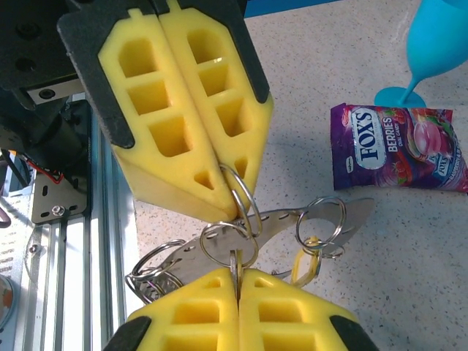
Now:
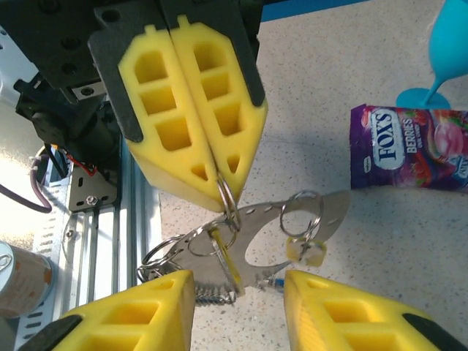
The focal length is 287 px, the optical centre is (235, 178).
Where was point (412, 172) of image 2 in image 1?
[393, 172]
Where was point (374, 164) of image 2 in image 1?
[356, 164]
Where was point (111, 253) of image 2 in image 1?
[82, 268]
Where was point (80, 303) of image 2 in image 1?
[47, 327]
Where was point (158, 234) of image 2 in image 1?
[134, 245]
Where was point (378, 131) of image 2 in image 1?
[359, 131]
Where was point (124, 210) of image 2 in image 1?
[95, 219]
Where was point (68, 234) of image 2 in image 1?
[31, 249]
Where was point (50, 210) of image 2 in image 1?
[9, 224]
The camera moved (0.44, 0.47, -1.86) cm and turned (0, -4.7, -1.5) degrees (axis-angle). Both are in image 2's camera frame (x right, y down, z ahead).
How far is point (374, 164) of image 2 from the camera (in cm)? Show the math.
In image 1: (356, 164)
Lens distortion: small
With the camera's turn undone = (356, 164) rotated by (0, 4.7, 1.5) degrees = (385, 167)
Parallax in x = 385 − 374 = 11 px
Pixels from centre = 385 − 235 = 150 px
Depth = (focal length × move right − pixels from centre × move ahead) ÷ parallax = (287 × 0.44 − 150 × (-1.86)) ÷ 11 = (126.28 − (-279)) ÷ 11 = 405.28 ÷ 11 = 36.8 cm
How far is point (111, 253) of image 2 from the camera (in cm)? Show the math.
In image 1: (82, 268)
Lens distortion: small
With the camera's turn undone = (82, 268) rotated by (0, 4.7, 1.5) degrees = (109, 261)
Parallax in y = 261 − 253 = 8 px, too small to triangulate
Depth by eye ≈ 35.9 cm
